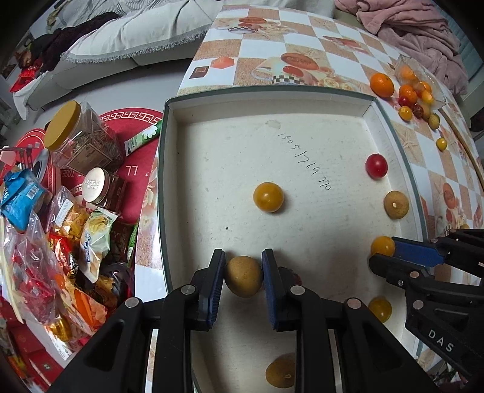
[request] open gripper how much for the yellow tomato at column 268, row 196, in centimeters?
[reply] 2.2cm
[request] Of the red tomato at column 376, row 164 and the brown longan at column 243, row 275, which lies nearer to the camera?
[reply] the brown longan
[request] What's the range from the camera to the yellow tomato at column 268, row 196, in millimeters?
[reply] 122mm
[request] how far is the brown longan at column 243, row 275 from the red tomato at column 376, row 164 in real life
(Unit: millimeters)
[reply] 144mm
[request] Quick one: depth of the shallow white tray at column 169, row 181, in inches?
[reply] 5.1in
